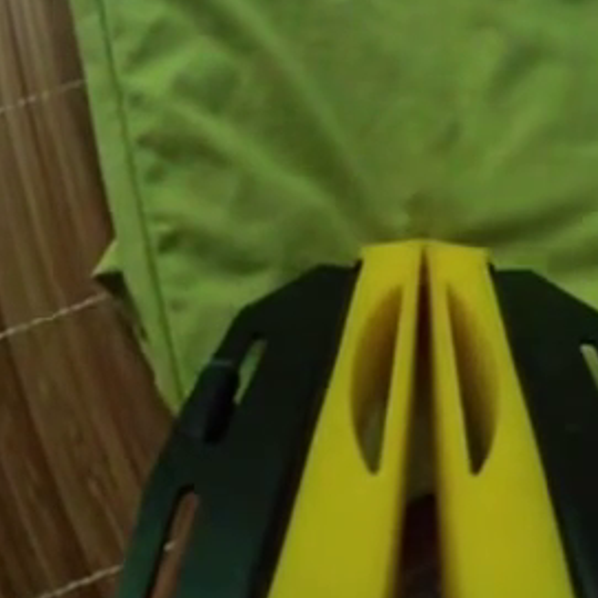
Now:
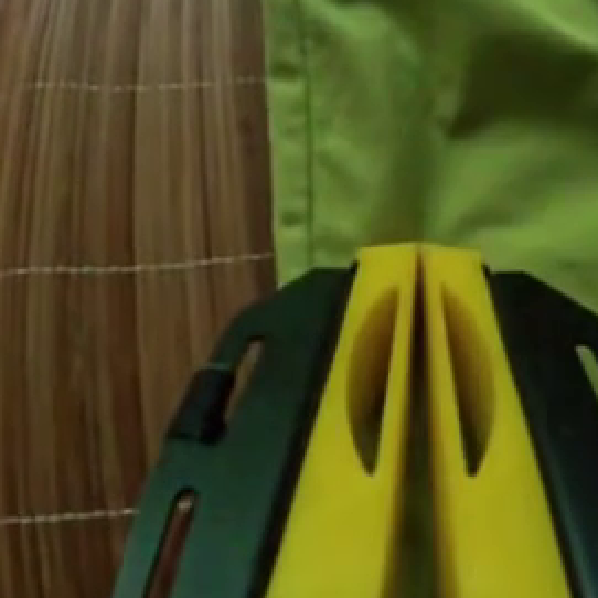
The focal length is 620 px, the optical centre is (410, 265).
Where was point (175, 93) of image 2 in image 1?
out of view
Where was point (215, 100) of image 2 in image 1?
out of view
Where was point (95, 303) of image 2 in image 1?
out of view
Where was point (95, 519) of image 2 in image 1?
out of view
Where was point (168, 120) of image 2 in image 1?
out of view
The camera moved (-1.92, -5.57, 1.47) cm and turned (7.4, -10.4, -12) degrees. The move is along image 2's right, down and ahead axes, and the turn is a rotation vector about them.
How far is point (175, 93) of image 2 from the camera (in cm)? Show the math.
In image 1: out of view, so can't triangulate
Depth: about 23.3 cm
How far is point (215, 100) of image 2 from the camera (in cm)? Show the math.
In image 1: out of view, so can't triangulate
Depth: about 23.5 cm
